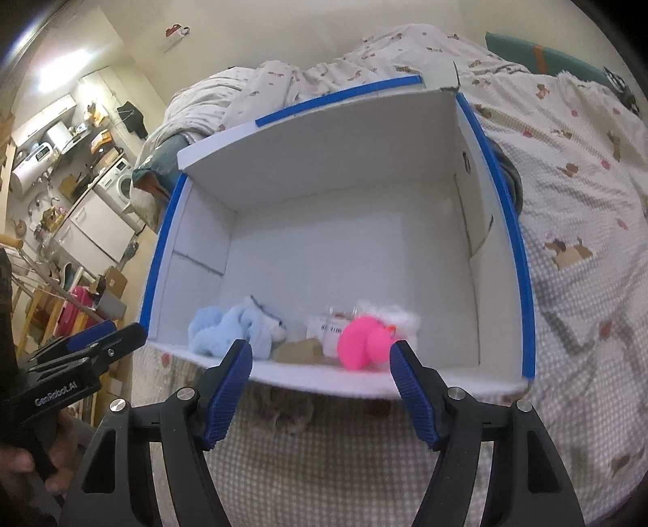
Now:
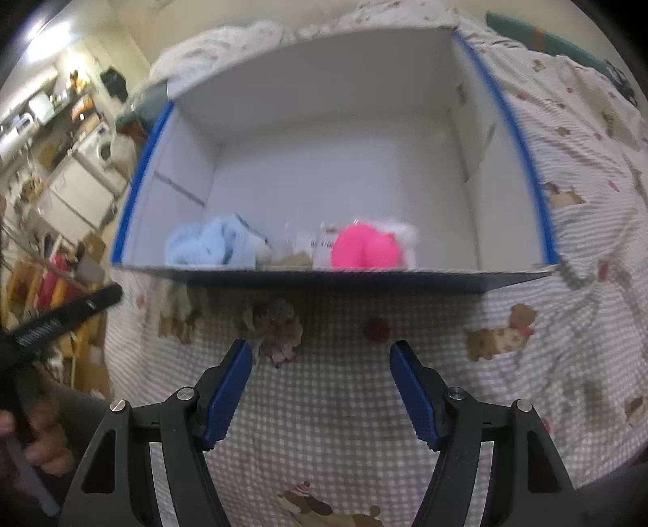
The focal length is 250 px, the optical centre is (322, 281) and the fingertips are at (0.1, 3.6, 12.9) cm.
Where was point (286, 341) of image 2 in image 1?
[299, 416]
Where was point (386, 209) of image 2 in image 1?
[392, 288]
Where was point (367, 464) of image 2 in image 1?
[364, 518]
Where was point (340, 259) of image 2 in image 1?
[345, 352]
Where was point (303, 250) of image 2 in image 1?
[314, 335]
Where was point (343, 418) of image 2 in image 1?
[346, 481]
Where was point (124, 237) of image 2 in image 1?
[148, 314]
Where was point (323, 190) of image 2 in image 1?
[332, 271]
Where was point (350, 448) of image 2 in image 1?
[351, 505]
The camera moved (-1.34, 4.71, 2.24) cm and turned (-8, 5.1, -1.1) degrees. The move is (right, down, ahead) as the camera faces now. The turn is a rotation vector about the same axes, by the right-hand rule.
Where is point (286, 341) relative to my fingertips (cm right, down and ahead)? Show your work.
Same point in image 1: (299, 416)
Lens distortion: too large to triangulate
Estimated depth ≈ 21.2 cm
Right of the camera ≈ -3.2 cm
Down from the camera ≈ 5.3 cm
Offset = (right, down, depth) - fingertips = (-3.2, 5.3, 21.2) - (0.1, 3.6, 12.9) = (-3.3, 1.7, 8.3) cm
Between the fingers? no
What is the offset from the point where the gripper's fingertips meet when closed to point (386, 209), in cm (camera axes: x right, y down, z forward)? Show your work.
Same point in image 1: (392, 288)
Lens distortion: too large to triangulate
Estimated depth ≈ 23.0 cm
Right of the camera ≈ 6.3 cm
Down from the camera ≈ -7.0 cm
Offset = (right, down, depth) - fingertips = (6.3, -7.0, 23.0) - (0.1, 3.6, 12.9) = (6.2, -10.6, 10.1) cm
Between the fingers? no
